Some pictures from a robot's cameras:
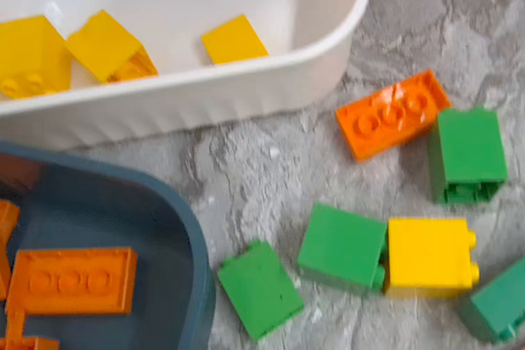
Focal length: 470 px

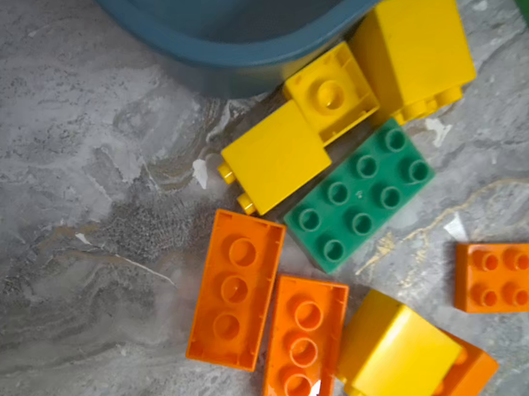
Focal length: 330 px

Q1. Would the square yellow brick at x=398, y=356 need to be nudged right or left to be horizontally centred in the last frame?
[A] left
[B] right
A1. [A] left

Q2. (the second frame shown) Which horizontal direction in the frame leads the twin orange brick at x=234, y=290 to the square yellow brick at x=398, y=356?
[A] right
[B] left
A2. [A] right

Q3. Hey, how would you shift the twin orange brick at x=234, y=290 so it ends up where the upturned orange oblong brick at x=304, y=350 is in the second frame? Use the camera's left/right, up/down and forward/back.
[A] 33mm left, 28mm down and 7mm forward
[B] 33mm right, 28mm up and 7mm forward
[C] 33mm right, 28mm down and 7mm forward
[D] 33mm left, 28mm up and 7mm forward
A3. [C] 33mm right, 28mm down and 7mm forward

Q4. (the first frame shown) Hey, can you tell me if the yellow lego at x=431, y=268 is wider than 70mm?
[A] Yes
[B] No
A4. [B] No

